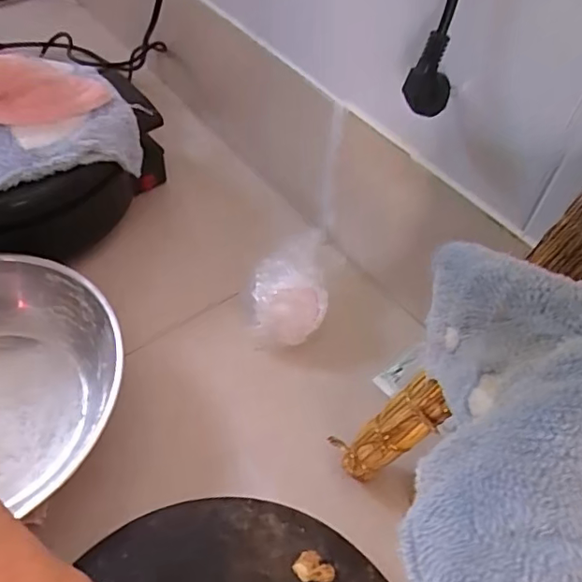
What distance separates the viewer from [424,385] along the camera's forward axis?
44.9cm

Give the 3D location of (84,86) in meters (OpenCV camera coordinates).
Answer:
(-0.256, -0.253, 0.664)

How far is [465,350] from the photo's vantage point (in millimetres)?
378

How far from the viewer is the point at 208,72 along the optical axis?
90.4 cm

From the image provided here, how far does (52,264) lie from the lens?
0.59m

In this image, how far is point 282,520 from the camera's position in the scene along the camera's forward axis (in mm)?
470

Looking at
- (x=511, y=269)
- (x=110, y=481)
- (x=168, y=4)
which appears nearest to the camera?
(x=511, y=269)

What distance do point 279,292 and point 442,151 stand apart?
0.774ft

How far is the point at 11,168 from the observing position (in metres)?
0.58

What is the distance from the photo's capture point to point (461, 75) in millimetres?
427

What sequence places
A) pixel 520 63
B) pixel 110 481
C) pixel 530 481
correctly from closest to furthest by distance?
pixel 530 481 < pixel 520 63 < pixel 110 481

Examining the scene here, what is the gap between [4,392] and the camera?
0.58 meters

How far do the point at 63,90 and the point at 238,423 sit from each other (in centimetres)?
44.4

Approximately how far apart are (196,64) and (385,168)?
458 millimetres

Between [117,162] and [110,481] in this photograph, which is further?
[117,162]

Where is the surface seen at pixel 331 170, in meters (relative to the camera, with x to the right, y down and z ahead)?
(0.051, -0.149, 0.666)

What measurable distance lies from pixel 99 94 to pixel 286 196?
30.7cm

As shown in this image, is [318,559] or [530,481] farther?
[318,559]

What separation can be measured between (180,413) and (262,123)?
0.42 m

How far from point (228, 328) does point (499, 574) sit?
45.5cm

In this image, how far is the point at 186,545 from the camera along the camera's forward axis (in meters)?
0.45

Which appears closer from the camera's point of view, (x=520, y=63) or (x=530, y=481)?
(x=530, y=481)

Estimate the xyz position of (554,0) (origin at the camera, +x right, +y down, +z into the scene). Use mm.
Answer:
(191, -211, 389)
